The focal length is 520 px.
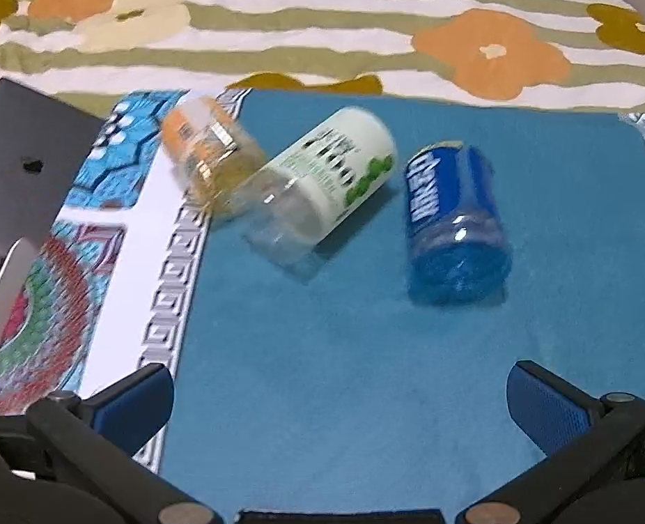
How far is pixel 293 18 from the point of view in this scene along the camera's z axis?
2.914ft

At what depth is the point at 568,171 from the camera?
40.2 cm

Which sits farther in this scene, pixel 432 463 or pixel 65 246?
pixel 65 246

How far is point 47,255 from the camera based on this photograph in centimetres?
34.9

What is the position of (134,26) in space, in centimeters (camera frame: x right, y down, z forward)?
(-37.5, -46.1, 90.1)

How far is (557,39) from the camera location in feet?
2.809

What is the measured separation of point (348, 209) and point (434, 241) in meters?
0.070

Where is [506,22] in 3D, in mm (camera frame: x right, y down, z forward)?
(350, -459, 878)

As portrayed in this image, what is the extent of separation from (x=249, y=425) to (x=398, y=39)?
0.761 metres

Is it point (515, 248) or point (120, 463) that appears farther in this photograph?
point (515, 248)

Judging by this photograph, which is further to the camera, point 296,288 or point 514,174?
point 514,174

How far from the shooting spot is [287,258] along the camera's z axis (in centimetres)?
34.7

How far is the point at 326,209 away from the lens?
32.1 cm

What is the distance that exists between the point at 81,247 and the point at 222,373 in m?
0.155

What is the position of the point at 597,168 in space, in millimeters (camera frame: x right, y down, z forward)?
(241, -81, 404)

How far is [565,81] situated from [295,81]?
456mm

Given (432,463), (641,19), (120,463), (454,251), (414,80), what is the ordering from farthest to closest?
(641,19) → (414,80) → (454,251) → (432,463) → (120,463)

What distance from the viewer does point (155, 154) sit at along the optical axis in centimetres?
41.9

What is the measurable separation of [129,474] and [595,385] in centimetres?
30.3

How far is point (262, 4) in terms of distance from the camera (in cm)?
92.0

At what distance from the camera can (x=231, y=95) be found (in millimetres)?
469

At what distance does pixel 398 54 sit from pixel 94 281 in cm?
66.6

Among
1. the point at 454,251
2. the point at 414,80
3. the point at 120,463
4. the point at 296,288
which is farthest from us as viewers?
the point at 414,80
